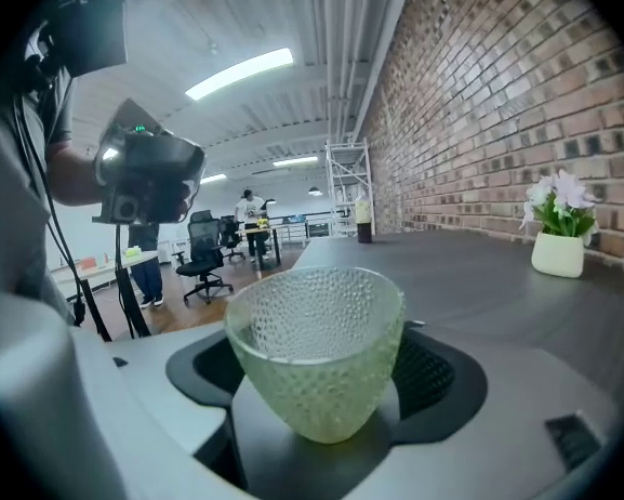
The camera depth at point (317, 221) is 4.83 m.
The segment joining point (306, 102) and point (283, 242) has a length of 3.80 m.
The depth of point (202, 303) is 1.79 m.
From the lens, point (283, 242) is about 5.11 m away.
Between point (377, 184) and point (215, 148), the one that comes first in depth is point (377, 184).
Relative to the camera, point (306, 102) sits at a depth of 2.30 m.
Along the camera's viewing axis, point (345, 231) is 2.56 m out.
